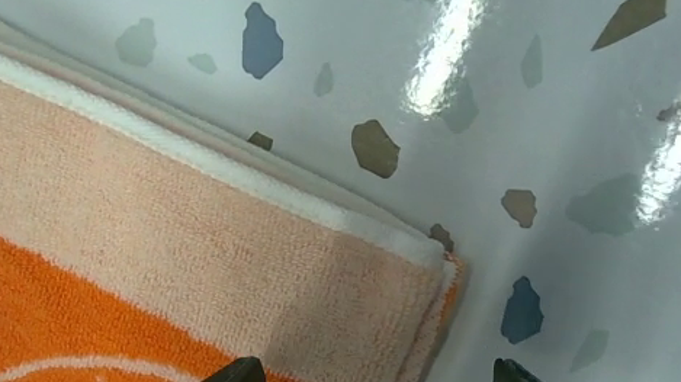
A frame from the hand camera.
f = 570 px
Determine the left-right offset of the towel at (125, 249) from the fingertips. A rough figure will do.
Around 3 inches to the left.
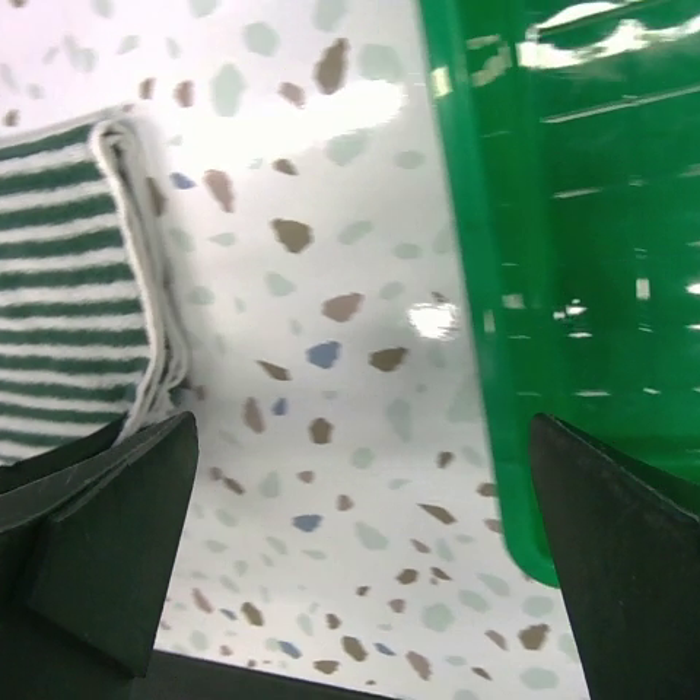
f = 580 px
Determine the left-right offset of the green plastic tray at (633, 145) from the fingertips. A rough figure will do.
Around 4 inches to the right.
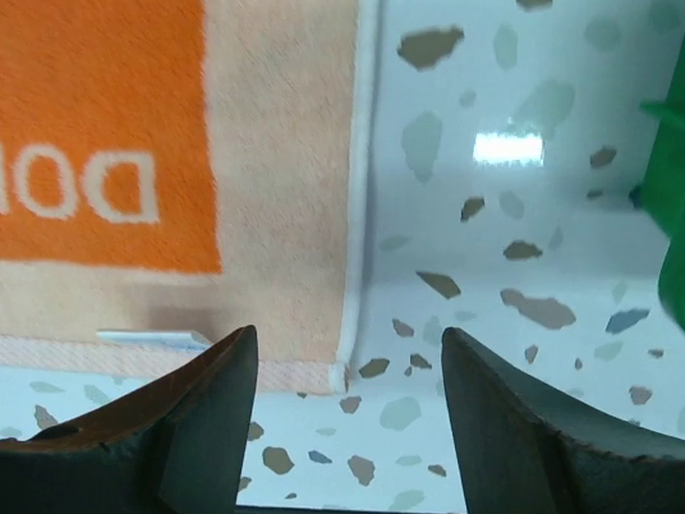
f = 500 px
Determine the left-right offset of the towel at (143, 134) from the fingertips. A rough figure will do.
Around 3 inches to the left.
